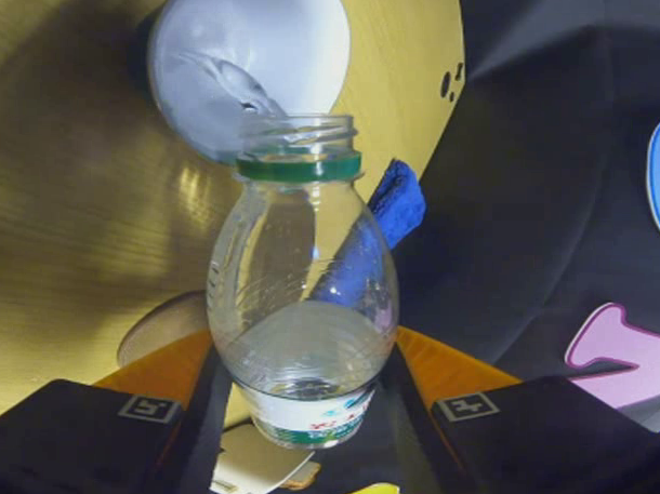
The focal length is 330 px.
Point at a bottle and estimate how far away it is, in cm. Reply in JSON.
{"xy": [304, 282], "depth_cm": 9.1}
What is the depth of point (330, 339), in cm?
9.4
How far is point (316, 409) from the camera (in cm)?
10.0
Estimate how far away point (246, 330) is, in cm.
9.6
